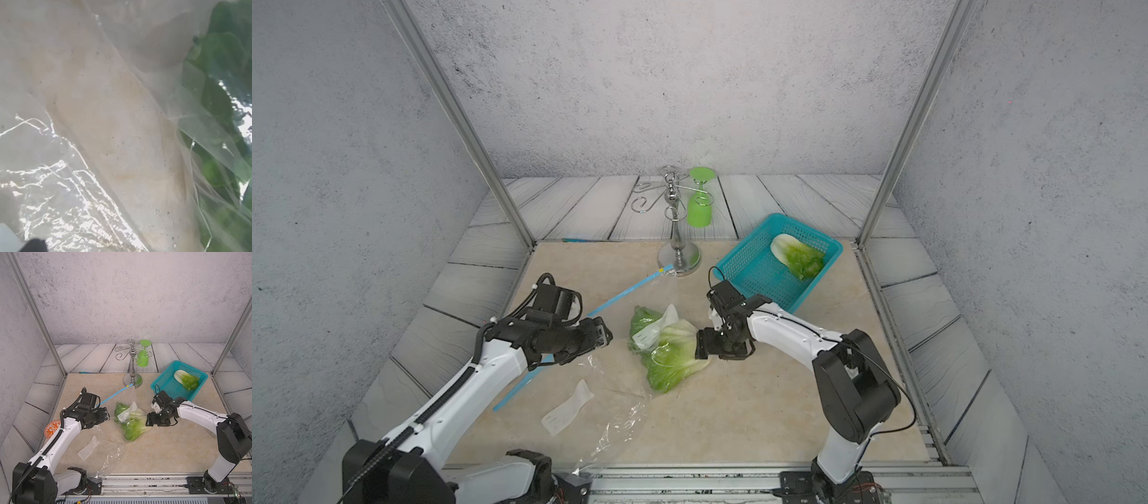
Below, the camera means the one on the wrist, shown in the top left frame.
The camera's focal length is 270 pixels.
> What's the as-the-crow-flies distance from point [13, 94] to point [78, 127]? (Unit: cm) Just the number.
5.0
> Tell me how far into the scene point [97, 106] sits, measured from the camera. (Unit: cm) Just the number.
20.8
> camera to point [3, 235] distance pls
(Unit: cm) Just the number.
20.5
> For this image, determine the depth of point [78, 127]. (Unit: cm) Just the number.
20.7
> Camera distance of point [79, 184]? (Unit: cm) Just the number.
21.5
